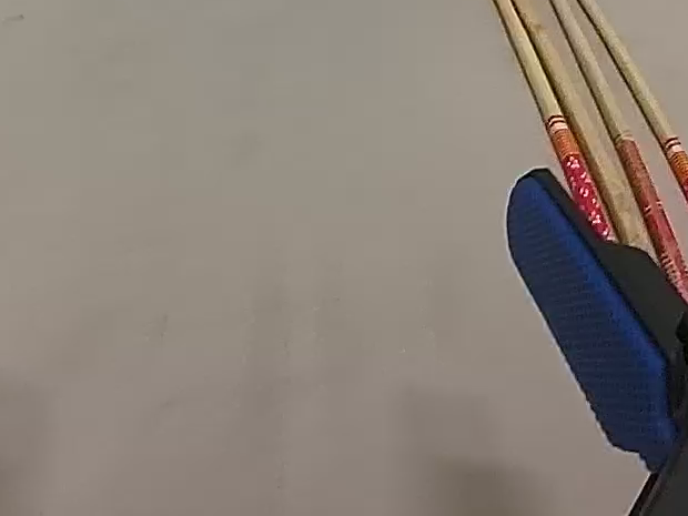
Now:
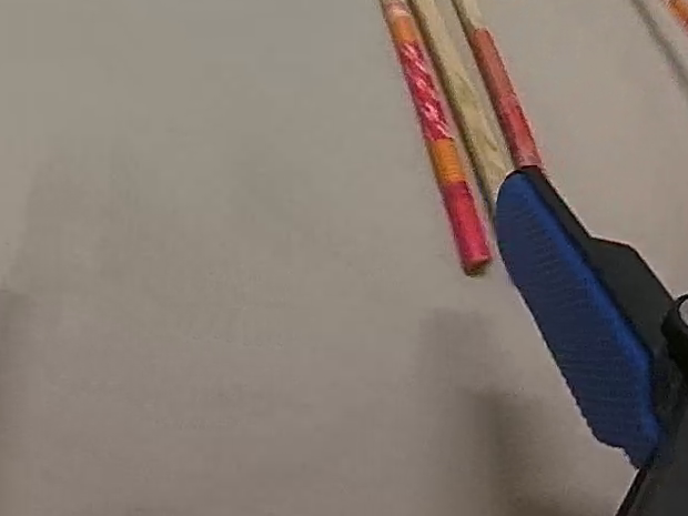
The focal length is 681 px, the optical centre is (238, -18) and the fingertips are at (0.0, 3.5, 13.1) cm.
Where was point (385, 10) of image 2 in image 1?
[547, 123]
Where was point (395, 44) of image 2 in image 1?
[558, 157]
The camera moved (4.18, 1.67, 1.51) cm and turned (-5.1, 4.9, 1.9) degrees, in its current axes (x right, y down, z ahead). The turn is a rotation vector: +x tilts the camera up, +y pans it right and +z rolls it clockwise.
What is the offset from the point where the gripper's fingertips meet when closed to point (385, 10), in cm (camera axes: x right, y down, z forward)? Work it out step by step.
Match in image 1: (547, 123)
Lens distortion: too large to triangulate
Depth ≈ 21.1 cm
Right of the camera = (x - centre x) × depth / focal length = (385 - 238) × 21.1 / 681 = 4.6 cm
Down from the camera = (y - centre y) × depth / focal length = (10 - (-18)) × 21.1 / 681 = 0.9 cm
From the fingertips = (right, down, depth) - fingertips = (4.6, 0.9, 21.1) - (0.0, 3.5, 13.1) = (4.6, -2.6, 8.0) cm
Between the fingers? no
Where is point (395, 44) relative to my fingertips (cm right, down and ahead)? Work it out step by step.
Match in image 1: (558, 157)
Lens distortion: too large to triangulate
Depth ≈ 20.0 cm
Right of the camera = (x - centre x) × depth / focal length = (395 - 238) × 20.0 / 681 = 4.6 cm
Down from the camera = (y - centre y) × depth / focal length = (44 - (-18)) × 20.0 / 681 = 1.8 cm
From the fingertips = (right, down, depth) - fingertips = (4.6, 1.8, 20.0) - (0.0, 3.5, 13.1) = (4.6, -1.7, 6.9) cm
Between the fingers? no
